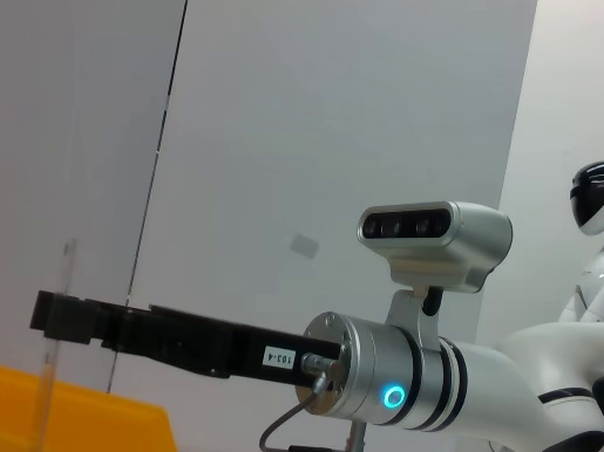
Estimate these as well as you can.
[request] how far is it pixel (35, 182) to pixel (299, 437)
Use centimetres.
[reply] The segment joining pixel (35, 182) and pixel (299, 437) has a length of 39.0 centimetres.
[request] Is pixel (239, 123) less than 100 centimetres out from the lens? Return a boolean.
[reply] true
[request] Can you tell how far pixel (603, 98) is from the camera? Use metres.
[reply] Pixel (603, 98) appears at a camera distance of 2.485 metres.
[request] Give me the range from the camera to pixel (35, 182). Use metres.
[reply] The z-distance from the camera to pixel (35, 182) is 0.651 metres.
